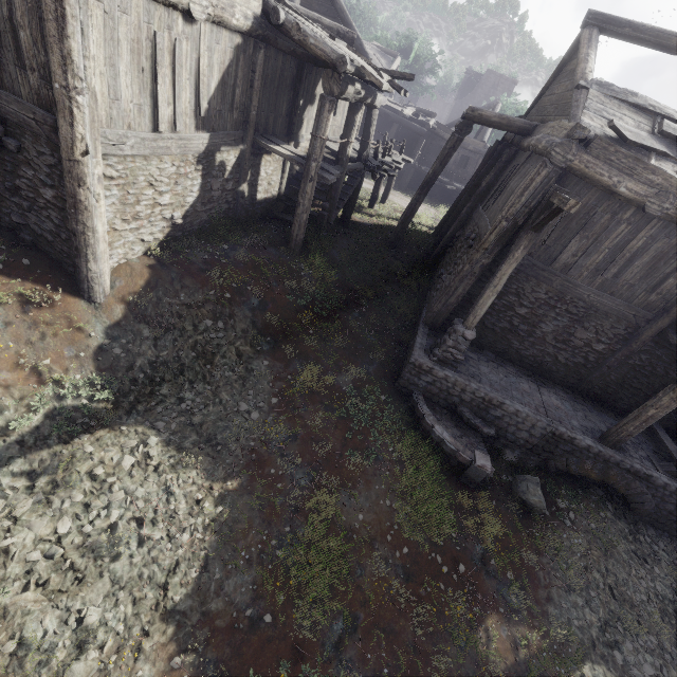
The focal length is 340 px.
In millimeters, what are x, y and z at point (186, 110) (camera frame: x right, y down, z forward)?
(-3304, -4961, 7367)

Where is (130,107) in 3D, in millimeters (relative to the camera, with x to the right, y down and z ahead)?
(-3847, -4278, 6266)

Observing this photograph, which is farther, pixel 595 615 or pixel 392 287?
pixel 392 287

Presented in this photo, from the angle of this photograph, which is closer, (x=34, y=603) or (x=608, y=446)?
(x=34, y=603)

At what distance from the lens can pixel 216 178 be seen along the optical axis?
361 inches

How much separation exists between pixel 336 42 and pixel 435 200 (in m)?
21.4

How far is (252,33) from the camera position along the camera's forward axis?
804 cm

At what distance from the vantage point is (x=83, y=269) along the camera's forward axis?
659cm

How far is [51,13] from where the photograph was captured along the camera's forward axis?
4.66m

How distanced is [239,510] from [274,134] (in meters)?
10.6

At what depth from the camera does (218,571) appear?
18.7 ft

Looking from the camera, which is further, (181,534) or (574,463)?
(574,463)

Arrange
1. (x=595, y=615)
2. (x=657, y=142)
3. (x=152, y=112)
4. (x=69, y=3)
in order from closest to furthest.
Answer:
1. (x=69, y=3)
2. (x=152, y=112)
3. (x=595, y=615)
4. (x=657, y=142)

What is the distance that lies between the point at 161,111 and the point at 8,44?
85.8 inches

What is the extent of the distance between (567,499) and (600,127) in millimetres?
9286

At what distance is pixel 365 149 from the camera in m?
12.9

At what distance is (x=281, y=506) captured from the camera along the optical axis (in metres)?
6.71

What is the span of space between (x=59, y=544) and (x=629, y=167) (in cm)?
1340

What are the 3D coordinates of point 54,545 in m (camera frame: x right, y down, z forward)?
(-4.37, 3.18, 5.20)

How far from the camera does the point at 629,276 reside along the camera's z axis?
8875 mm

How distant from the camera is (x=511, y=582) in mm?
7117

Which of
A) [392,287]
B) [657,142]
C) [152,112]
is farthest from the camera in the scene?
[392,287]

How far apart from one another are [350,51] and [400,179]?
21109mm
